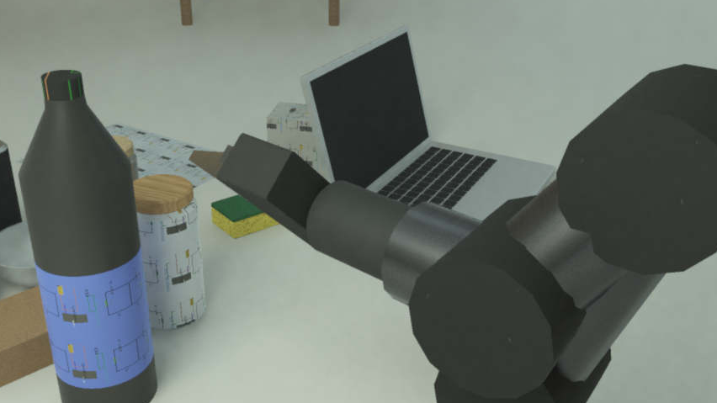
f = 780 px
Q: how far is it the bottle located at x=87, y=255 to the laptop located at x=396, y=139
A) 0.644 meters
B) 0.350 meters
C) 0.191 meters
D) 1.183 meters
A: A)
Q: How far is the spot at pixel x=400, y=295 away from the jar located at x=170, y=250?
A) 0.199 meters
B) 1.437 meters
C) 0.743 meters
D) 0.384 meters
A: D)
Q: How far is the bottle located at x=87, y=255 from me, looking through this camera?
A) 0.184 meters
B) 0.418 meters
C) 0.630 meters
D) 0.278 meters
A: C)
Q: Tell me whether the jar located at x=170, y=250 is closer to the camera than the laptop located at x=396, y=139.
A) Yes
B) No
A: A)
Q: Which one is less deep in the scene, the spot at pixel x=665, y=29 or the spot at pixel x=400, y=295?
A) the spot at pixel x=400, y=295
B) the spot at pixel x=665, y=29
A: A)
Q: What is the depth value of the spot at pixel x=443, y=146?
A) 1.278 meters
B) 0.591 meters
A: A)
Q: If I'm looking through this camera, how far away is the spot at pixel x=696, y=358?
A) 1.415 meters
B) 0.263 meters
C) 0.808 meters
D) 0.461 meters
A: C)
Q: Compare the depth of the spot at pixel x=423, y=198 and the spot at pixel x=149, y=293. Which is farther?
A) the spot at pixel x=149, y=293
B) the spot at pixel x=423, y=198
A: B)
